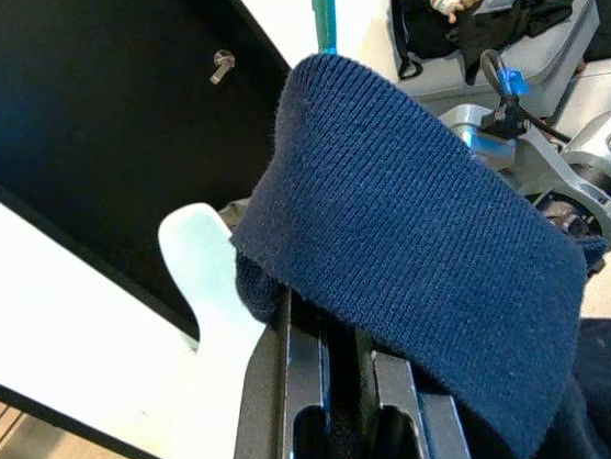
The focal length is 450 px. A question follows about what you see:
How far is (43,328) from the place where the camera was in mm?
1010

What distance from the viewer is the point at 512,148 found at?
0.924ft

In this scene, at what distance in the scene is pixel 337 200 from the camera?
0.239 ft

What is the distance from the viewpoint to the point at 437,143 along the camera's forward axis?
0.075 meters

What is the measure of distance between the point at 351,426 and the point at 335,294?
0.021 meters

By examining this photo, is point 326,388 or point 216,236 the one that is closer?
point 326,388

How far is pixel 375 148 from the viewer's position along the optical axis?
73mm

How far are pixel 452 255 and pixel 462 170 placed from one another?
15 mm

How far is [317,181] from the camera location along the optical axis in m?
0.074

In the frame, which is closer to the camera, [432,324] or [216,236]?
[432,324]

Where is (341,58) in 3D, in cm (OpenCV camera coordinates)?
(0.6, -2.9, 7.5)

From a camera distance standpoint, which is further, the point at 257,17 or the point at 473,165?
the point at 257,17

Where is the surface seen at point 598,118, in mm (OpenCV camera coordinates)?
(213, -81, 319)

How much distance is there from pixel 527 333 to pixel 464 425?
0.065ft

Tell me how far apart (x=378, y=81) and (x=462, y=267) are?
0.034 m

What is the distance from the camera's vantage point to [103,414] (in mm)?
1097

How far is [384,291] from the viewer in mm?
70

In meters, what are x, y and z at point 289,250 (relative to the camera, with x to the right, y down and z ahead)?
(-0.003, 0.004, 0.077)

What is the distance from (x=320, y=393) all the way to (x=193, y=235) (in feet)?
3.100

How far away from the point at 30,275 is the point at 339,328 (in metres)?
1.107

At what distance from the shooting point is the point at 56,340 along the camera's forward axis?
1027mm
